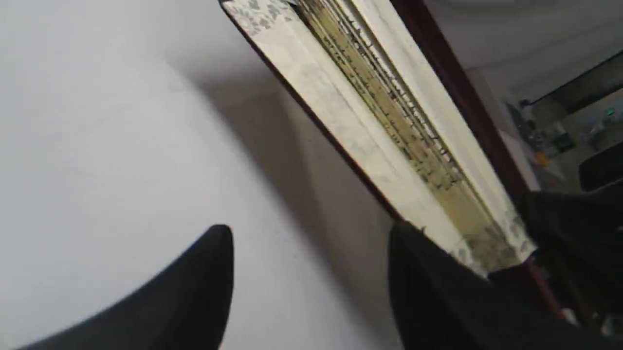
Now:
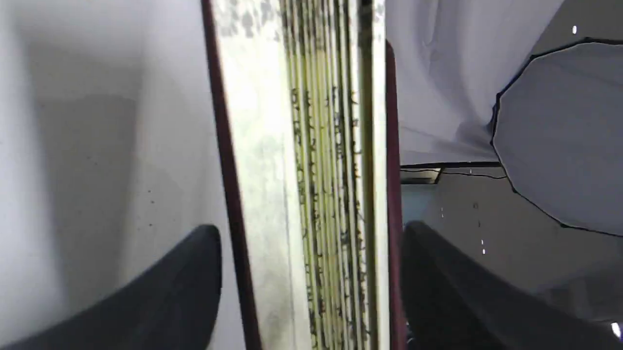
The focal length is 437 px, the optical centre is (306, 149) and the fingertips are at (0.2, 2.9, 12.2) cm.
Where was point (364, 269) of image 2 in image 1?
[411, 105]
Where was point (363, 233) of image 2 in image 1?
[398, 85]
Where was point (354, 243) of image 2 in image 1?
[397, 94]
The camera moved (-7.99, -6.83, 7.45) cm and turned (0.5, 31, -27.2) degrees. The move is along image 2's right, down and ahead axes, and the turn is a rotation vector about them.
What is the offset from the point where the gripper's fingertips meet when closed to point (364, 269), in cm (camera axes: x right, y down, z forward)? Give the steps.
Same point in image 1: (411, 105)
Lens distortion: small
With the camera's turn undone = (411, 105) rotated by (-0.5, -31, 27.2) degrees = (186, 105)
Shift in x = 186 − 364 = -178 px
Pixels from centre = 186 − 306 = -120 px
Depth = (focal length × move right − pixels from centre × move ahead) ÷ shift = (437 × (-7.99) − (-120) × 7.45) ÷ (-178) = (-3491.63 − (-894)) ÷ (-178) = -2597.63 ÷ (-178) = 14.6 cm
Right of the camera = (x − centre x) × depth ÷ focal length = (364 − 306) × 14.6 ÷ 437 = 1.9 cm
Down from the camera = (y − centre y) × depth ÷ focal length = (269 − 149) × 14.6 ÷ 437 = 4.0 cm
Offset = (right, down, depth) − fingertips = (1.9, 4.0, 14.6) − (0.2, 2.9, 12.2) = (1.7, 1.1, 2.4) cm
Would the fingertips close on that exact spot? no
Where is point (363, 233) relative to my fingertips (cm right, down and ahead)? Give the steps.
Same point in image 1: (398, 85)
Lens distortion: small
With the camera's turn undone = (398, 85) rotated by (-0.5, -31, 27.2) degrees = (183, 81)
Shift in x = 183 − 363 = -180 px
Pixels from centre = 183 − 306 = -123 px
Depth = (focal length × move right − pixels from centre × move ahead) ÷ shift = (437 × (-7.99) − (-123) × 7.45) ÷ (-180) = (-3491.63 − (-916.35)) ÷ (-180) = -2575.28 ÷ (-180) = 14.3 cm
Right of the camera = (x − centre x) × depth ÷ focal length = (363 − 306) × 14.3 ÷ 437 = 1.9 cm
Down from the camera = (y − centre y) × depth ÷ focal length = (233 − 149) × 14.3 ÷ 437 = 2.7 cm
Offset = (right, down, depth) − fingertips = (1.9, 2.7, 14.3) − (0.2, 2.9, 12.2) = (1.7, -0.2, 2.1) cm
Would the fingertips close on that exact spot? no
